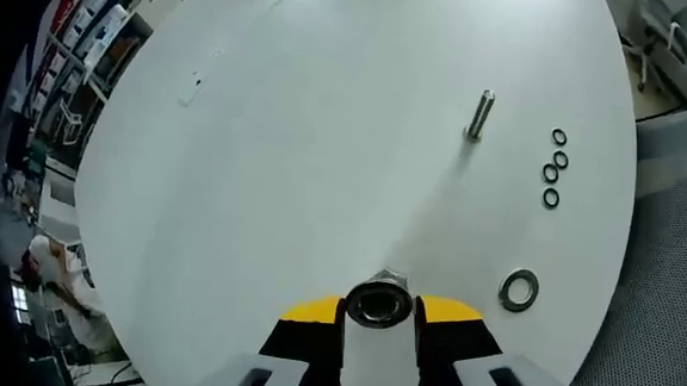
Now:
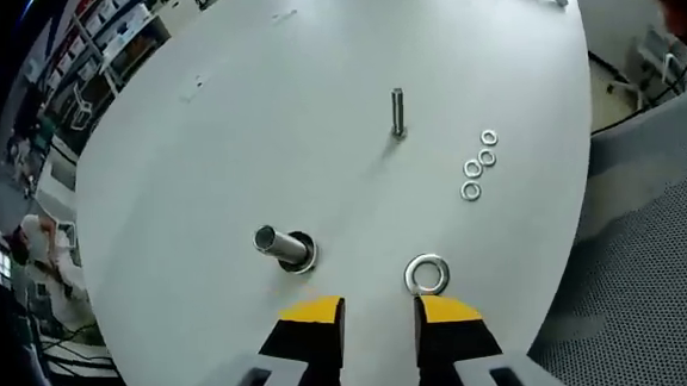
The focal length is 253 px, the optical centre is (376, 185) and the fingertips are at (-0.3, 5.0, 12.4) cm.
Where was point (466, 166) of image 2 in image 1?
[543, 169]
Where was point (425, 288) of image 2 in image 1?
[516, 302]
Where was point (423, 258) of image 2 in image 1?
[517, 272]
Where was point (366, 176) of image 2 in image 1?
[446, 189]
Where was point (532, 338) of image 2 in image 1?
[588, 349]
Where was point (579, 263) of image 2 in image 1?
[628, 265]
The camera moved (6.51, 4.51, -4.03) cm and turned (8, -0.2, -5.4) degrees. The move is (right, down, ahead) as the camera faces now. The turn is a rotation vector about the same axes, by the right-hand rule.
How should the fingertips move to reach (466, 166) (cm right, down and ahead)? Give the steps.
In image 1: (543, 169)
Lens distortion: too large to triangulate
Depth by eye ≈ 23.2 cm
Right of the camera ≈ 8.7 cm
Down from the camera ≈ -1.9 cm
Offset = (right, down, depth) - fingertips = (8.7, -1.9, 23.2) - (-0.3, 5.0, 12.4) = (9.0, -6.9, 10.8) cm
If I closed now, would that point be between the fingertips? no
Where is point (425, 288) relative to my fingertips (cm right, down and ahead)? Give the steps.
In image 1: (516, 302)
Lens distortion: too large to triangulate
Depth by eye ≈ 19.0 cm
Right of the camera ≈ 3.9 cm
Down from the camera ≈ 8.4 cm
Offset = (right, down, depth) - fingertips = (3.9, 8.4, 19.0) - (-0.3, 5.0, 12.4) = (4.2, 3.4, 6.6) cm
If I closed now, would that point be between the fingertips? no
